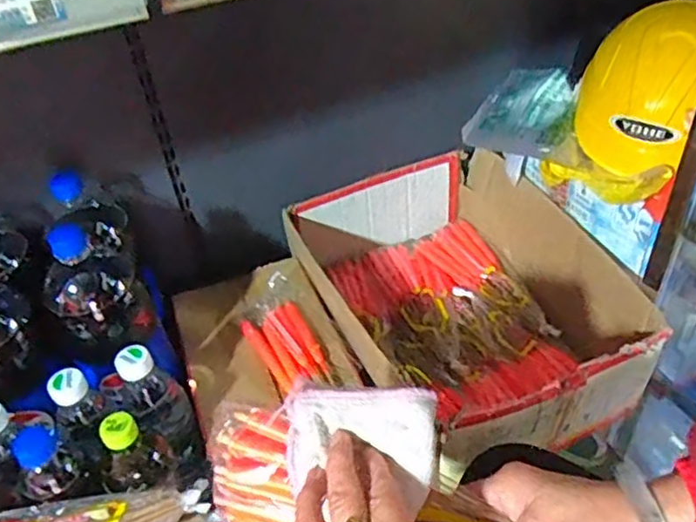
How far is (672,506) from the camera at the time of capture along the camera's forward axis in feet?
1.10

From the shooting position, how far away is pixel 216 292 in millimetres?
890

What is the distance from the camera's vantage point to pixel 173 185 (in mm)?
826

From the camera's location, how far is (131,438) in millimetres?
592

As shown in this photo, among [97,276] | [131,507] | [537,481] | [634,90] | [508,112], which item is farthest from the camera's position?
[508,112]

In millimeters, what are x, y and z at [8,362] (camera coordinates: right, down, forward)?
(-332, 99, 638)

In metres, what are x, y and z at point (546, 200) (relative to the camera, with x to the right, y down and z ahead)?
(0.267, -0.081, 0.854)

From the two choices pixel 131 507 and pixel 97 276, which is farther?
pixel 97 276

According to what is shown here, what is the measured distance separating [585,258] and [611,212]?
2.80 inches

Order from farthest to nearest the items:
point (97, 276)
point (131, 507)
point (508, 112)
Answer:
point (508, 112), point (97, 276), point (131, 507)

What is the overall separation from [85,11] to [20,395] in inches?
16.45

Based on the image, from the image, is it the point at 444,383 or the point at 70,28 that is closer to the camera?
the point at 70,28

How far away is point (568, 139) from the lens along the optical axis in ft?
2.58

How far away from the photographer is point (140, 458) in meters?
0.60

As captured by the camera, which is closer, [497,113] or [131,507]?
[131,507]

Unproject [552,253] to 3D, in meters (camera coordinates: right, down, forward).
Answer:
(0.274, -0.010, 0.851)

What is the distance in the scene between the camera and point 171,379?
0.69 m

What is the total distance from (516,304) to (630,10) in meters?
0.41

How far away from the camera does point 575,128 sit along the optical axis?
80.3 cm

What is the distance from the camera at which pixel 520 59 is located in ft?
2.94

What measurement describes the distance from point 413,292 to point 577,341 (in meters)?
0.23

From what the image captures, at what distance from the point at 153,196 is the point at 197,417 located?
29.4 cm

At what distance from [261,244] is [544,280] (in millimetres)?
397
